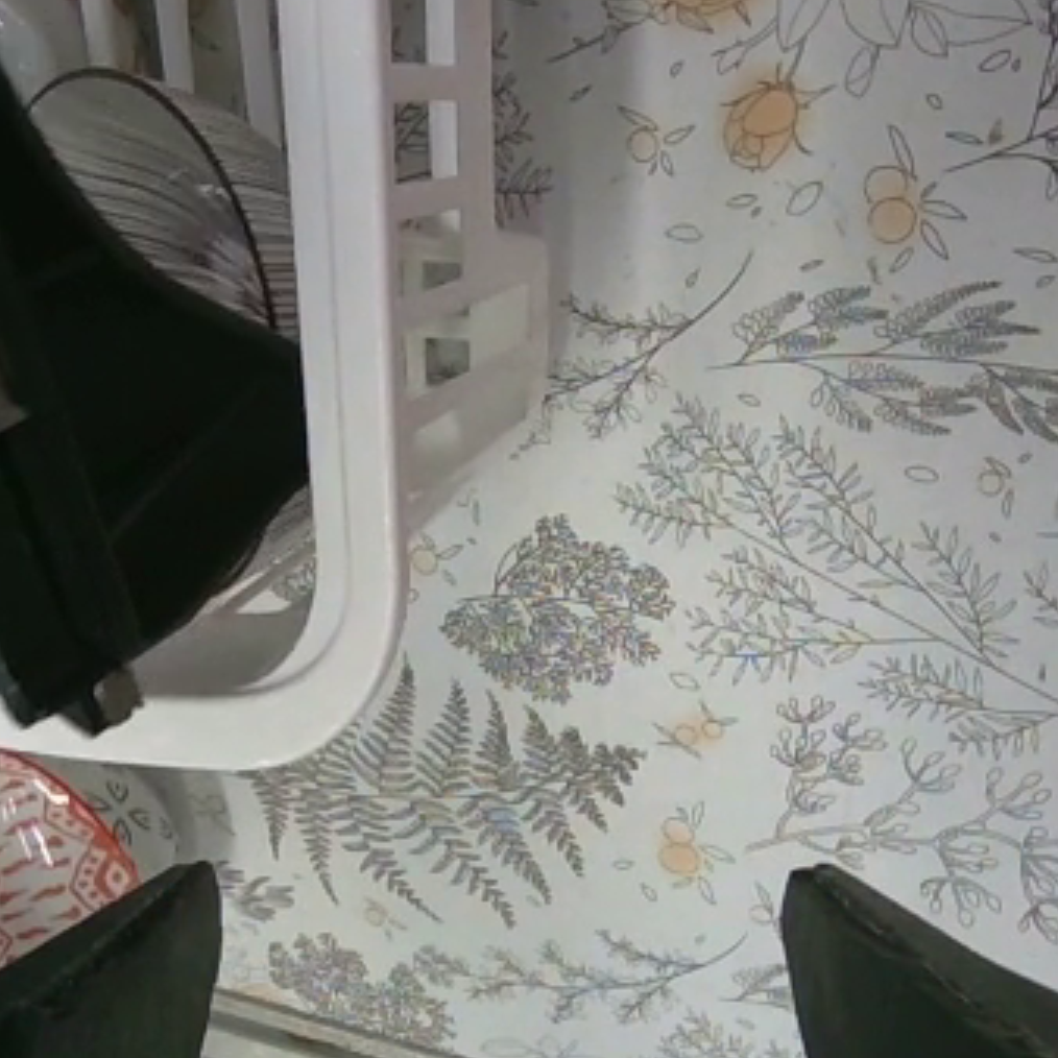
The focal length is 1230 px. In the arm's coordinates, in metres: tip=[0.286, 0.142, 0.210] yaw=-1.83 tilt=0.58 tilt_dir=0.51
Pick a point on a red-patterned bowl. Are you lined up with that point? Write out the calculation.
Red-patterned bowl: at (10, 862)
Spot straight below the gripper: (835, 438)
Offset right in the picture ≈ -0.296 m
Offset up in the picture ≈ -0.194 m
Picture right, in the arm's axes = (cos(yaw), sin(yaw)) = (cos(-1.83), sin(-1.83)) = (-0.256, -0.967)
Picture up, in the arm's axes = (-sin(yaw), cos(yaw)) = (0.967, -0.256)
Move = offset right · picture right + offset up · picture up = -0.296 · (-0.256, -0.967) + (-0.194) · (0.967, -0.256) = (-0.112, 0.336) m
Goal = tip + move = (0.286, 0.142) + (-0.112, 0.336) = (0.174, 0.478) m
Length of the move = √((-0.112)² + 0.336²) = 0.354 m
Lined up (within 0.02 m)? 0.354 ≥ 0.02, so no
